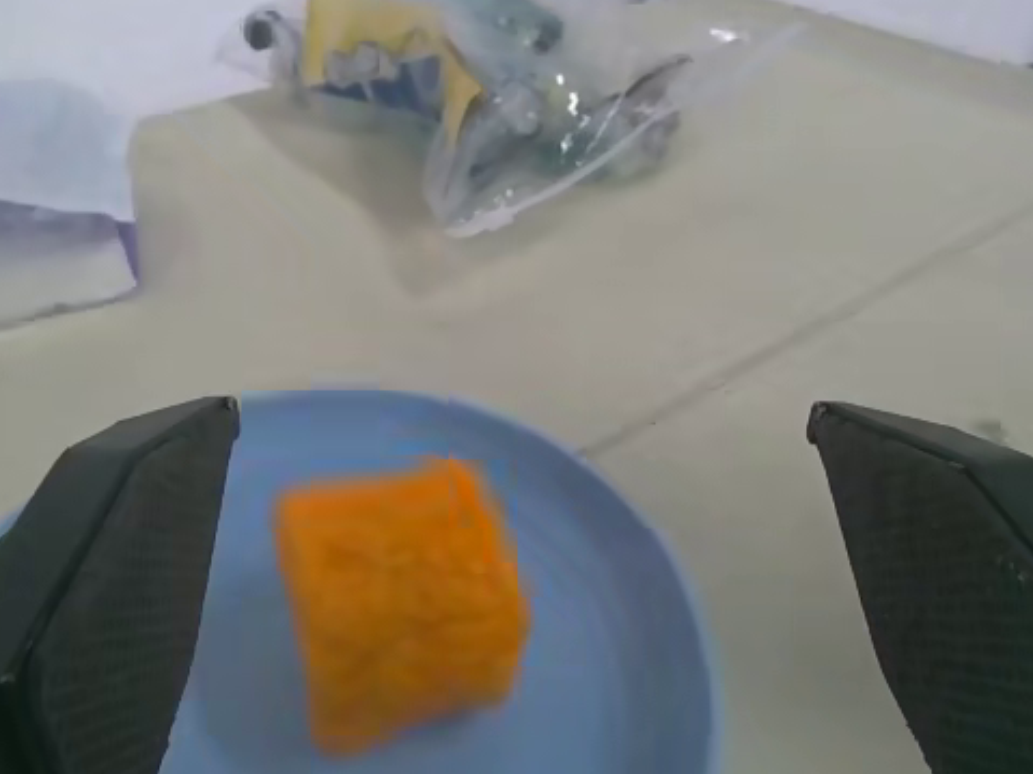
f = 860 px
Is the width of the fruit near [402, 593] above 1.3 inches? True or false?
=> true
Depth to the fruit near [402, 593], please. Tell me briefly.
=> 7.4 inches or so.
